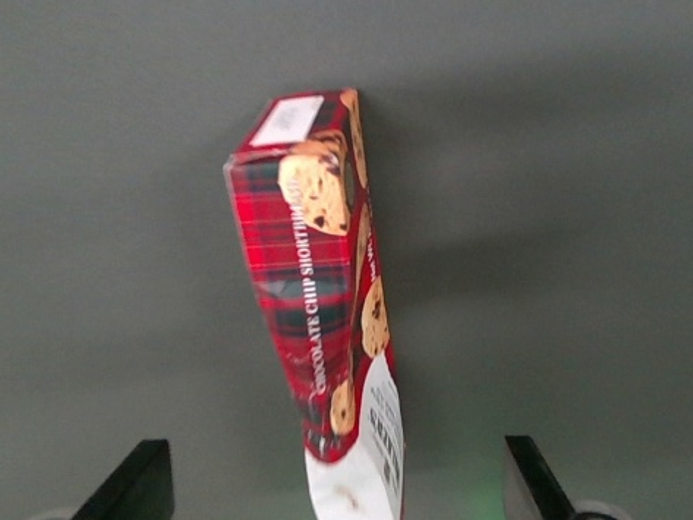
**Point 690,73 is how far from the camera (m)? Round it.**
Around 0.27 meters.

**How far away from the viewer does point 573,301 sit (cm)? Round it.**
About 34 centimeters.

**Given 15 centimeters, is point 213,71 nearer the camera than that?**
No

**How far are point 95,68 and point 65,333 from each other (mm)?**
They're about 164 millimeters apart.

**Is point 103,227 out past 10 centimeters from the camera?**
Yes

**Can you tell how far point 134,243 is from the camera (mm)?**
Maybe 323 millimeters.

